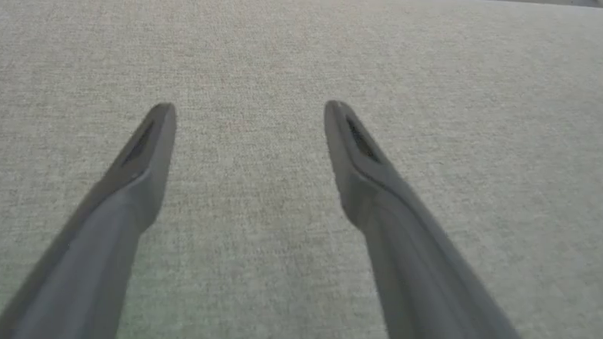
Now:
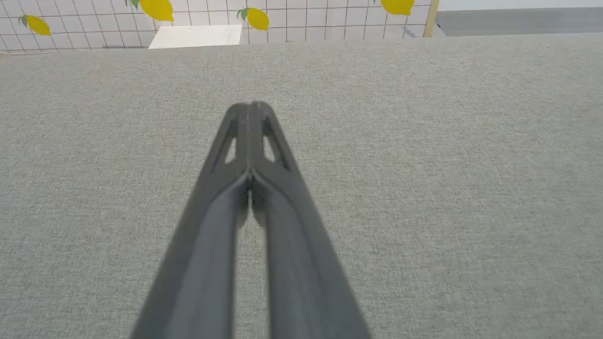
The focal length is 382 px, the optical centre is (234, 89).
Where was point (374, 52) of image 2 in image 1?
[337, 9]
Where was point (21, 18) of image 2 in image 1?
out of view
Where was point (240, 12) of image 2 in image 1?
out of view
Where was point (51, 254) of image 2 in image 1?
out of view
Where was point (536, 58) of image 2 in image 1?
[544, 32]
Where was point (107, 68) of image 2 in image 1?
out of view
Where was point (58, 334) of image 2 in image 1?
out of view
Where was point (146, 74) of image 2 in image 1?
out of view
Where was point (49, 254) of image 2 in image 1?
out of view
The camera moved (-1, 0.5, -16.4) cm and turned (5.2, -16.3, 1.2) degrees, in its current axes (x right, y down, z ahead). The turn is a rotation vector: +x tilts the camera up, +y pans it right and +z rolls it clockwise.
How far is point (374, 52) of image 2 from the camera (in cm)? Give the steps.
In image 1: (337, 9)
Lens distortion: small
With the camera's turn undone = (337, 9) rotated by (-5.2, 16.3, -1.2) degrees = (463, 33)
Disparity in x = 463 - 374 = 89 px
Pixels from centre = 463 - 234 = 229 px
Depth = (focal length * move right - pixels from centre * move ahead) / disparity = (382 * (-1) - 229 * (-16.4)) / 89 = (-382 - (-3755.6)) / 89 = 3373.6 / 89 = 37.9 cm
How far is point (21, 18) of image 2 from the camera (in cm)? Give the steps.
In image 1: out of view, so can't triangulate
Estimated depth ≈ 91.3 cm
